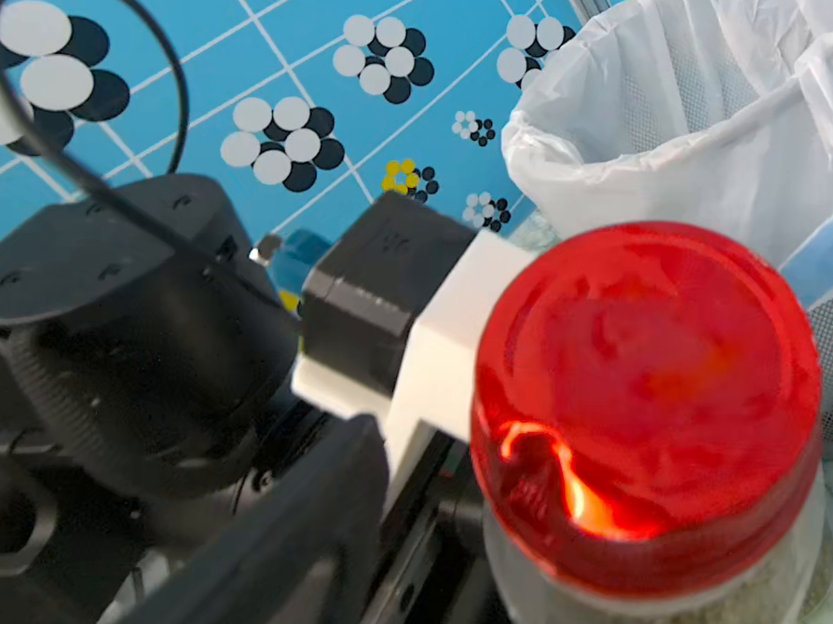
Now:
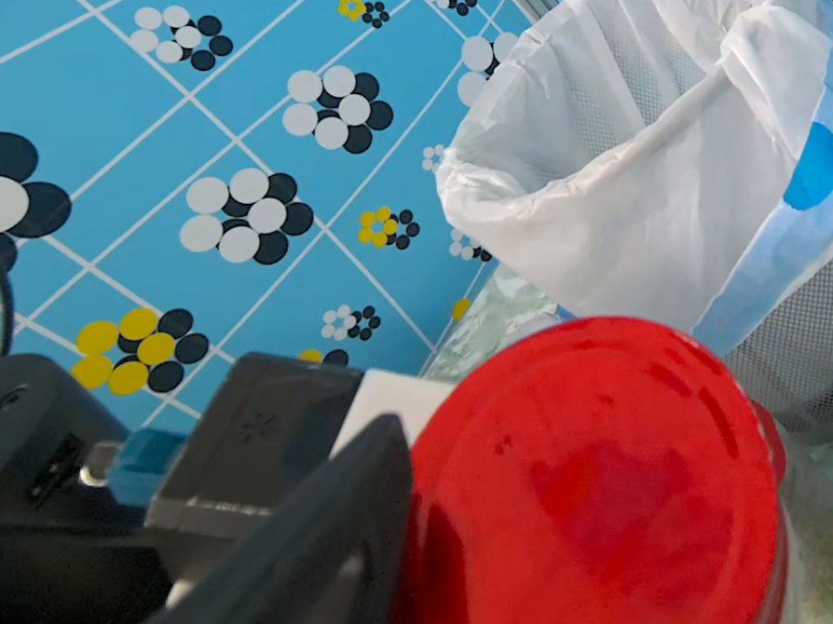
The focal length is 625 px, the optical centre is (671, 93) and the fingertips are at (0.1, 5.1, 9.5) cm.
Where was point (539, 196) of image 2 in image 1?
[608, 166]
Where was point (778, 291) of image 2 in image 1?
[817, 294]
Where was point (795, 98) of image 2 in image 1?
out of view
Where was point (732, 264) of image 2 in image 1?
[780, 260]
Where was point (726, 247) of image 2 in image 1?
[770, 247]
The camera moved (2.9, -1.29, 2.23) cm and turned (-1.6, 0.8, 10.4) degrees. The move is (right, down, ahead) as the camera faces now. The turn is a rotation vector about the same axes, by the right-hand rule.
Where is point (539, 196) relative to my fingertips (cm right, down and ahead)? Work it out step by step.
Match in image 1: (608, 166)
Lens distortion: small
With the camera's turn undone = (608, 166) rotated by (1.6, -0.8, -10.4) degrees = (612, 159)
Shift in x = 612 - 539 = 73 px
Pixels from centre = 612 - 671 = -59 px
Depth = (focal length · move right - pixels from centre · move ahead) / shift = (625 · 2.9 - (-59) · 2.23) / 73 = (1812.5 - (-131.57)) / 73 = 1944.07 / 73 = 26.6 cm
Right of the camera ≈ -5.6 cm
Down from the camera ≈ 4.1 cm
From the fingertips = (right, down, depth) - fingertips = (-5.6, 4.1, 26.6) - (0.1, 5.1, 9.5) = (-5.7, -1.0, 17.1) cm
Between the fingers? no
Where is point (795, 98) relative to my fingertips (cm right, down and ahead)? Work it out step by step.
Match in image 1: out of view, so can't triangulate
Depth ≈ 25.3 cm
Right of the camera = (x - centre x) · depth / focal length = (795 - 671) · 25.3 / 625 = 5.0 cm
Down from the camera = (y - centre y) · depth / focal length = (98 - 93) · 25.3 / 625 = 0.2 cm
From the fingertips = (right, down, depth) - fingertips = (5.0, 0.2, 25.3) - (0.1, 5.1, 9.5) = (4.9, -4.9, 15.8) cm
Between the fingers? no
